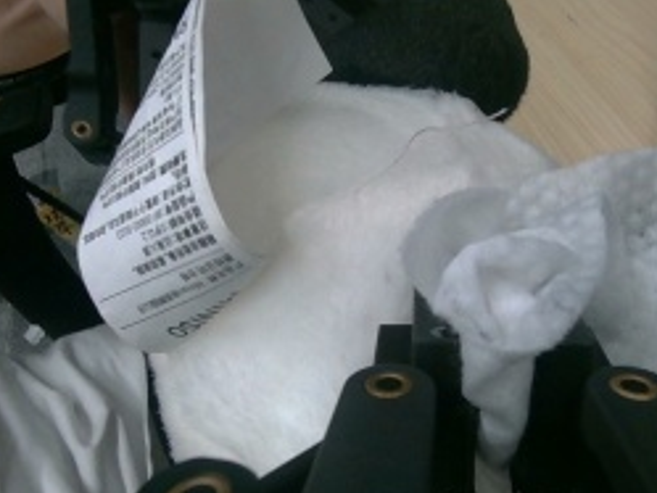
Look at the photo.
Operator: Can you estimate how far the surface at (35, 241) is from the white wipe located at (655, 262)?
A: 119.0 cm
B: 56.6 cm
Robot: B
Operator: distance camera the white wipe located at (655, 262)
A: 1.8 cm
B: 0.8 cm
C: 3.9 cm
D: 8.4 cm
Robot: D
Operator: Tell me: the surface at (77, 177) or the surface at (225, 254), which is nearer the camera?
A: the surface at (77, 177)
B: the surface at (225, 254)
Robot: B
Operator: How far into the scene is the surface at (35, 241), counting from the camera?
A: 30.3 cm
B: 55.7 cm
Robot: B
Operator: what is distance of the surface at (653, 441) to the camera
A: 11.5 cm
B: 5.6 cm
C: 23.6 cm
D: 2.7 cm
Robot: B
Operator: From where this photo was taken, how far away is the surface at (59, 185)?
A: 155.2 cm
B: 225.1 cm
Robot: A
